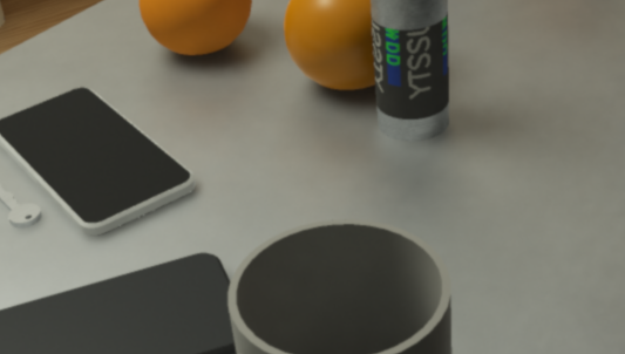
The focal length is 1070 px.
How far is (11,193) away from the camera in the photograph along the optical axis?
619 mm

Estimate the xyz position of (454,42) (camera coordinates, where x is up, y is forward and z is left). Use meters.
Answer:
(0.090, 0.726, -0.094)

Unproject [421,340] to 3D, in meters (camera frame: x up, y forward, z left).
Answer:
(-0.055, 0.364, -0.037)

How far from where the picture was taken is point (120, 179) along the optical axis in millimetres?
612

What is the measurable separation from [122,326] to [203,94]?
23.0 centimetres

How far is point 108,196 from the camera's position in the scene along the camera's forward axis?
60.0 centimetres

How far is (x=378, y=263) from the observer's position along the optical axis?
42.6 cm

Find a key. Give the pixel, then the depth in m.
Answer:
(17,210), 0.604 m

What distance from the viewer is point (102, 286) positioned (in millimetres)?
535

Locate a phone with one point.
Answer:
(92, 161)

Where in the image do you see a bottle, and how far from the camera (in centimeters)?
[410,33], 59.3 centimeters

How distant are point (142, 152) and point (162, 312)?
146 mm

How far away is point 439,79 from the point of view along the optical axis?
24.23 inches

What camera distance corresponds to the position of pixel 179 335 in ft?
1.642

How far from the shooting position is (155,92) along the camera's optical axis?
0.709 metres
